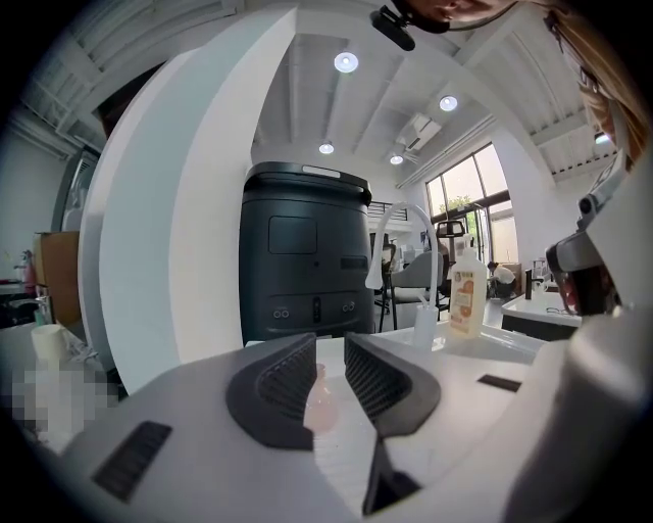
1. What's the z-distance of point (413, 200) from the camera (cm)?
Looks like 588.3 centimetres.
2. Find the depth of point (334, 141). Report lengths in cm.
Approximately 492.9 centimetres.
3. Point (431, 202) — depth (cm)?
545.5 centimetres from the camera.
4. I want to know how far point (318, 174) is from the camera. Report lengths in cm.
Somewhere near 45.8 centimetres.
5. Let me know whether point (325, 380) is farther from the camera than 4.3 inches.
Yes.
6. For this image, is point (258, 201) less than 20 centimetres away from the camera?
No.
